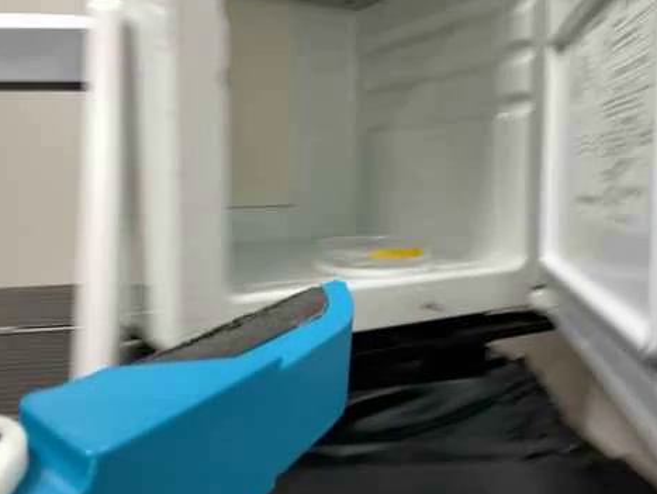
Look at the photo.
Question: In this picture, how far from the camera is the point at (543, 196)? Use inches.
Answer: 21.4 inches

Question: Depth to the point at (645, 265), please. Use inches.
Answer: 12.6 inches

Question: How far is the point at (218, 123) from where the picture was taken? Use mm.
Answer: 389 millimetres

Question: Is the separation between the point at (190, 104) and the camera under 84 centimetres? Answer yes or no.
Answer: Yes

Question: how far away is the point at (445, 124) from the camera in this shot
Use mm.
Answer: 620 millimetres

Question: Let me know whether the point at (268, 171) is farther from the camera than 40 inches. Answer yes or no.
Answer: No

